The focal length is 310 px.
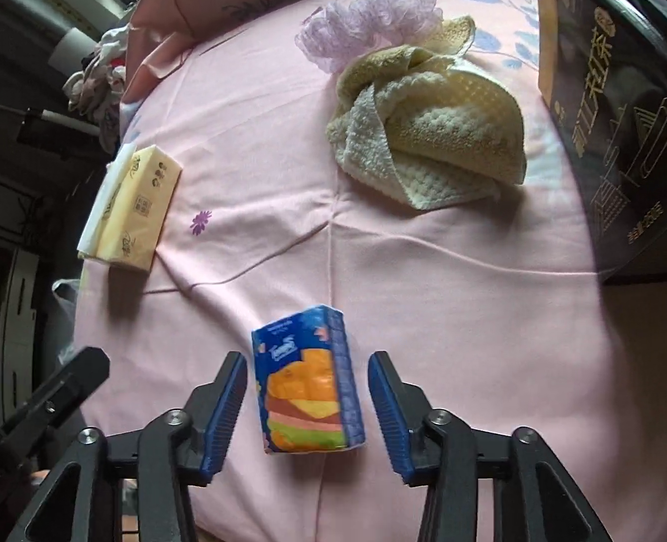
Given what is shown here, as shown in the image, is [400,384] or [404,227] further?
[404,227]

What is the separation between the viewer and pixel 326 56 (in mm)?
182

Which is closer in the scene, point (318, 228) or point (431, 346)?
point (431, 346)

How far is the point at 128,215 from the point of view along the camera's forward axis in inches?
8.99

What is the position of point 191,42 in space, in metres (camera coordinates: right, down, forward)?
(-0.248, -0.422, 0.403)

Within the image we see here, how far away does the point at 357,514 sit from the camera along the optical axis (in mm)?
132

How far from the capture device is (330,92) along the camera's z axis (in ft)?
0.763

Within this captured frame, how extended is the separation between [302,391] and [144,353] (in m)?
0.185

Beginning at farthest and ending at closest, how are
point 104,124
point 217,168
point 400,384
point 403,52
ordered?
point 104,124, point 217,168, point 403,52, point 400,384

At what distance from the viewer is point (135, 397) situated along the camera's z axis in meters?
0.220

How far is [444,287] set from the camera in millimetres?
156

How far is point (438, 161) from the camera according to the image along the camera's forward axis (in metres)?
0.166

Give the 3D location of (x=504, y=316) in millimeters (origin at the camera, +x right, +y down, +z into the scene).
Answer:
(88, 22, 139)

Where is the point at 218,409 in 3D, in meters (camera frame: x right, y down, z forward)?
(-0.033, 0.041, 0.079)

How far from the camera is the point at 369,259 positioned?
176 mm

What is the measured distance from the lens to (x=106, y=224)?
22.7cm

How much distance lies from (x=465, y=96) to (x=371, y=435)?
19.0 centimetres

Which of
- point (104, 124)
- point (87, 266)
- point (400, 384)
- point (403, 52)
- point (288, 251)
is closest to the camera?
point (400, 384)

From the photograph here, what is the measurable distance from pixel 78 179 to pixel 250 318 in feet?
7.246

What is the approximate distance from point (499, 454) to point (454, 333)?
3.34 inches

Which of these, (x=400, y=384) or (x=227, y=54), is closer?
(x=400, y=384)

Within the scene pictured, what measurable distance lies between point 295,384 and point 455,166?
0.477ft

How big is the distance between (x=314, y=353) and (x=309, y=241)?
0.083m
